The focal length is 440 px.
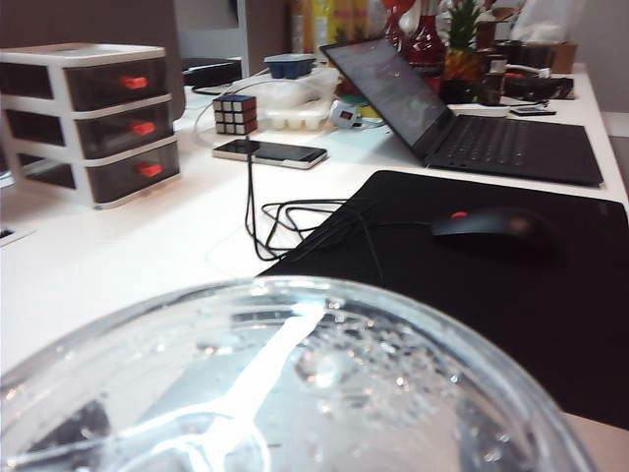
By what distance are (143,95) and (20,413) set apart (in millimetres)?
367

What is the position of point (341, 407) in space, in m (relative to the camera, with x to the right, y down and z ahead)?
(0.010, 0.091, 0.239)

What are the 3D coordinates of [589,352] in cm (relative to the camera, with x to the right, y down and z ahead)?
(16.7, 7.2, 28.1)

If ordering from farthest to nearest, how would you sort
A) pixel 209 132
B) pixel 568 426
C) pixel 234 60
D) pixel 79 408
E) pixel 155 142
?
pixel 234 60
pixel 209 132
pixel 155 142
pixel 79 408
pixel 568 426

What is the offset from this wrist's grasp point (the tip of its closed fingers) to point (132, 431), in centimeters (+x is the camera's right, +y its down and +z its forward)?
(-9.0, 6.3, 13.8)

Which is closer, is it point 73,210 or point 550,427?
point 550,427

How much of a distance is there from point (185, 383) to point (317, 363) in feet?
0.257

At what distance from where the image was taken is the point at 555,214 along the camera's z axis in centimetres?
47.2

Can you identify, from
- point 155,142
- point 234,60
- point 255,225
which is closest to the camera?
point 255,225

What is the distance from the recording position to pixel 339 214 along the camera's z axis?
47.5cm

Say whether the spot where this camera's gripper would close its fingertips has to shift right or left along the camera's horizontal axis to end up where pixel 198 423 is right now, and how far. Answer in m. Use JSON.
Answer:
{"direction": "left", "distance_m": 0.056}

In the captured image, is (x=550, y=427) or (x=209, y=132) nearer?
(x=550, y=427)

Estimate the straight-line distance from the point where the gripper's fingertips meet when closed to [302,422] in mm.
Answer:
148

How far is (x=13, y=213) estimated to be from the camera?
488mm

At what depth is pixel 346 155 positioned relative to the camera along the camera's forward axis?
677mm

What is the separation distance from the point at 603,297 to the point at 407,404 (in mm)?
196

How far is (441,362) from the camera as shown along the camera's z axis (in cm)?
27.3

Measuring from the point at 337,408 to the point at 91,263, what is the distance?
0.272 metres

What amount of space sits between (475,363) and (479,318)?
0.158 feet

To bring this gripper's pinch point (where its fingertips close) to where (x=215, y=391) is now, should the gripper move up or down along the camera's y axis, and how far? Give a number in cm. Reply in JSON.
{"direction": "down", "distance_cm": 4.9}

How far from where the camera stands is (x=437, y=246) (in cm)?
40.8

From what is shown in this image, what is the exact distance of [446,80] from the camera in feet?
3.068

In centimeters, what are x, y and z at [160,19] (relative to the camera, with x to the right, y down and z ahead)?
(-25.7, -34.6, 71.2)

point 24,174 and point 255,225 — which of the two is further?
point 24,174

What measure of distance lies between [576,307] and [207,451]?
0.268 m

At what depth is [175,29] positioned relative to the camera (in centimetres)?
74.5

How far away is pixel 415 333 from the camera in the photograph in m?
0.297
